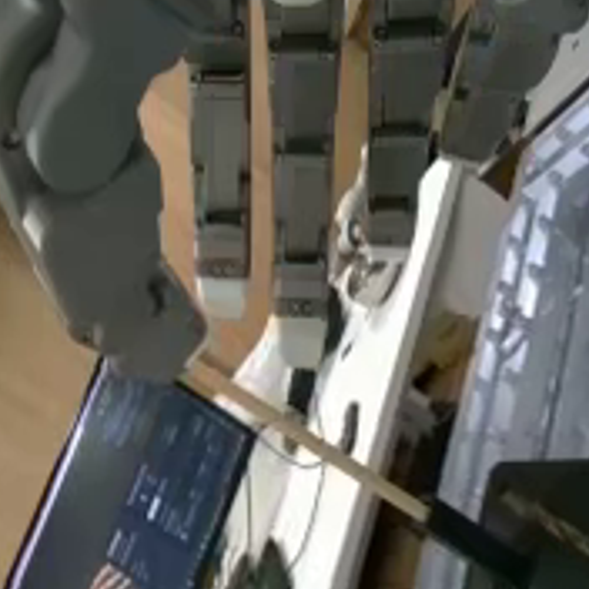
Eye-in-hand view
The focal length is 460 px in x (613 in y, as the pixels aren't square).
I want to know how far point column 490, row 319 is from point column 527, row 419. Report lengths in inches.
About 2.7 inches, straight-line.
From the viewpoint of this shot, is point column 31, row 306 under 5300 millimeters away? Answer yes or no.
yes
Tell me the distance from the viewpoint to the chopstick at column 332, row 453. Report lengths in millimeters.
About 169 millimeters from the camera.
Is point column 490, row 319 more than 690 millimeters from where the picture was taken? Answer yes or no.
no
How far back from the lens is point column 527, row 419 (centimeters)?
Maybe 23.0 centimeters.
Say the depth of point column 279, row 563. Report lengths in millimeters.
The camera is 668 millimeters from point column 279, row 563.
